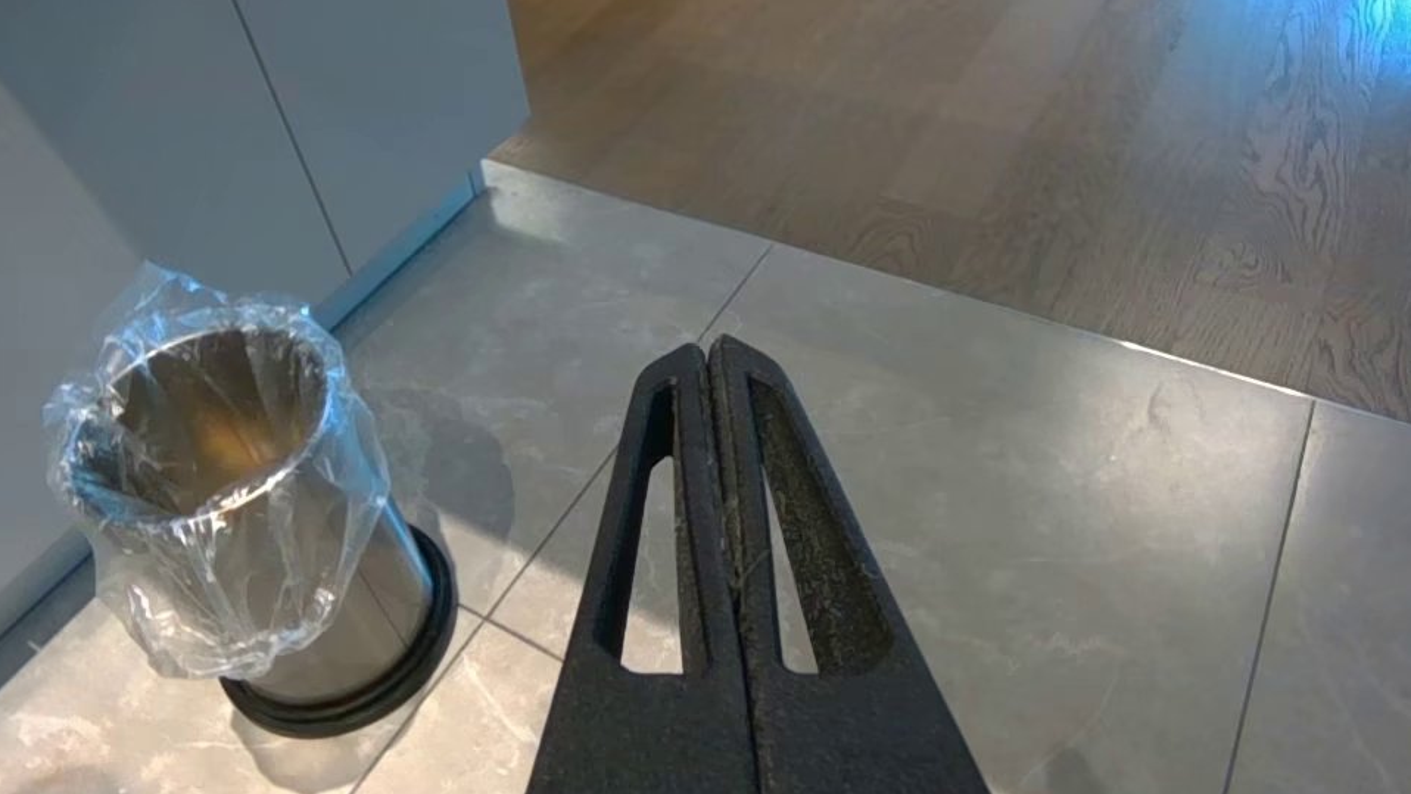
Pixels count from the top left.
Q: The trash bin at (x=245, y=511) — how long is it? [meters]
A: 0.405 m.
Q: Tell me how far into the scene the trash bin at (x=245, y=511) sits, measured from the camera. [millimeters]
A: 630 mm.
